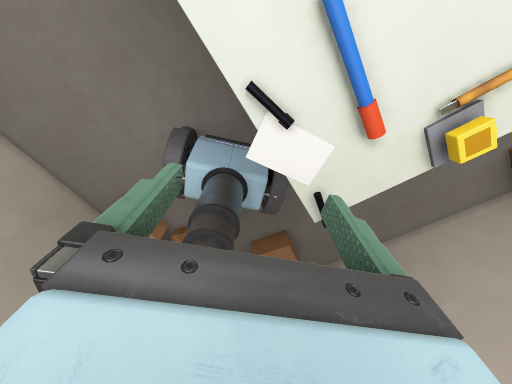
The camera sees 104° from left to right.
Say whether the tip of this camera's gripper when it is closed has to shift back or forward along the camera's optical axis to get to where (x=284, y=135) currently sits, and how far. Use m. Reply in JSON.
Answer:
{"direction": "forward", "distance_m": 0.199}

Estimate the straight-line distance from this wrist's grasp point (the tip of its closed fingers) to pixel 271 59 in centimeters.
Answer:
24.7

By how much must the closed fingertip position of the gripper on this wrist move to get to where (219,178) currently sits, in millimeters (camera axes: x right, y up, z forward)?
(-139, 51, 603)

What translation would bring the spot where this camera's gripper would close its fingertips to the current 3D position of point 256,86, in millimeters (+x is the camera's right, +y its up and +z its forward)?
(0, 161, 152)

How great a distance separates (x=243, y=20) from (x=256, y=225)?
1.238 m

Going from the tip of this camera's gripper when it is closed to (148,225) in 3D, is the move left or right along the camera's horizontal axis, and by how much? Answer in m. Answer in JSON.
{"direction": "left", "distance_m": 0.054}

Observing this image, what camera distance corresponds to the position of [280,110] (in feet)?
1.047

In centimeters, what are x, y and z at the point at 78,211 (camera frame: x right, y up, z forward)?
(-111.9, -12.3, 125.1)

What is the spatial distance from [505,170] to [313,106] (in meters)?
1.682

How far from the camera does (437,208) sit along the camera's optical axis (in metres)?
1.351

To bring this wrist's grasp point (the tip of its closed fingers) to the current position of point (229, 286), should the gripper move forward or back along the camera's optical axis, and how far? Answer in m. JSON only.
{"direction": "back", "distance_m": 0.099}

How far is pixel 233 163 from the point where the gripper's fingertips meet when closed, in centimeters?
71.1

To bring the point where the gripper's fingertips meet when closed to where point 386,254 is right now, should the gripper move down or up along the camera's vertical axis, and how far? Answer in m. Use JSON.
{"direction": "down", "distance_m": 0.033}

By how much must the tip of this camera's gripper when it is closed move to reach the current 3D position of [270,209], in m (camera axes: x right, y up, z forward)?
(0.068, -0.084, 0.787)

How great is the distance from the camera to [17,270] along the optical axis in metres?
0.909

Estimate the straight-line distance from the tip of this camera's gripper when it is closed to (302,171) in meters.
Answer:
0.253

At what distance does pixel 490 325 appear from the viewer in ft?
3.022

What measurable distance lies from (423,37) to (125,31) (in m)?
1.124

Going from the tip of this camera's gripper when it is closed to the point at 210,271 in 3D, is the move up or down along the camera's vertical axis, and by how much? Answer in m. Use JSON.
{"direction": "down", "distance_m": 0.023}

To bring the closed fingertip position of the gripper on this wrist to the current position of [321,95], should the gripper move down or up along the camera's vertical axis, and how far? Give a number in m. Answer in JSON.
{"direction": "up", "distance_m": 0.156}
